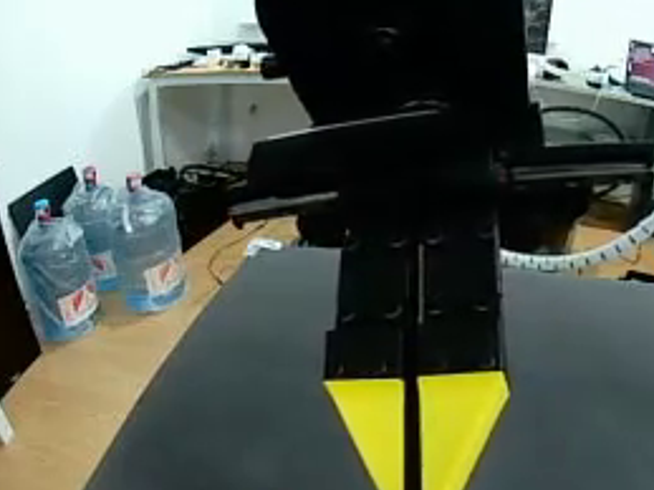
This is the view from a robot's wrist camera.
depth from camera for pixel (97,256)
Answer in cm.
I'd estimate 197.6 cm.

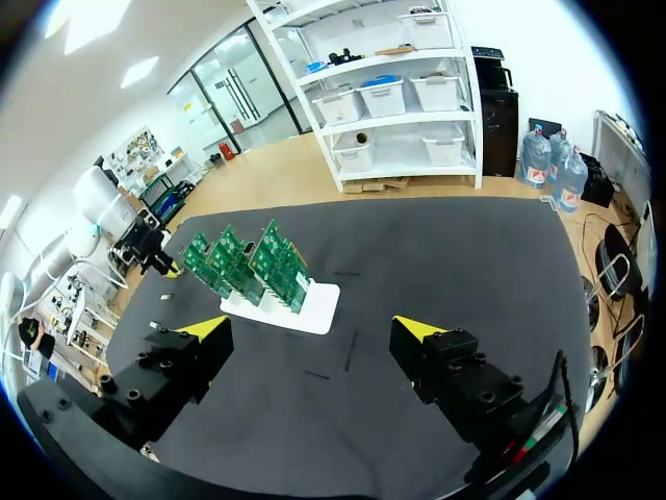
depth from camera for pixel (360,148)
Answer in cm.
I'd estimate 141.7 cm.

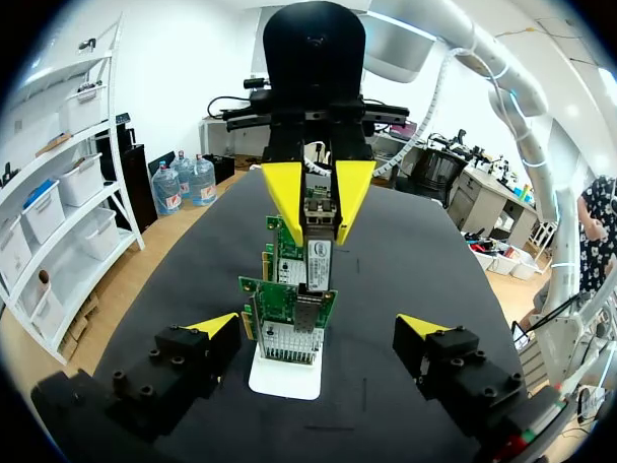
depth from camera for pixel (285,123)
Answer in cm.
I'd estimate 13.7 cm.

